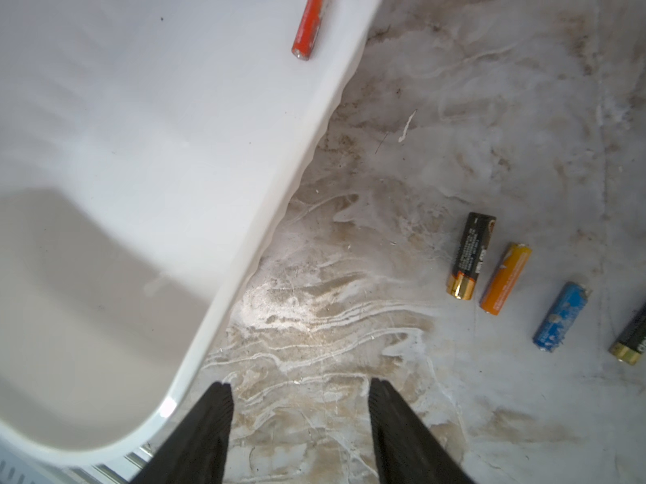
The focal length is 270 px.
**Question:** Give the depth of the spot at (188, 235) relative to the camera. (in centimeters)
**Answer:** Roughly 17.5 centimeters.

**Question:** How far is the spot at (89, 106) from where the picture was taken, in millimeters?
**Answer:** Roughly 166 millimeters from the viewpoint.

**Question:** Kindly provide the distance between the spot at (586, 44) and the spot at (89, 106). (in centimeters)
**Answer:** Looks like 29.6 centimeters.

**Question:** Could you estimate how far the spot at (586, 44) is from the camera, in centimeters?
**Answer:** Maybe 15.9 centimeters.

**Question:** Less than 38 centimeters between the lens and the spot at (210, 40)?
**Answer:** Yes

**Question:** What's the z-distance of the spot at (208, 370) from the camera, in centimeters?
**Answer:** Roughly 20.6 centimeters.

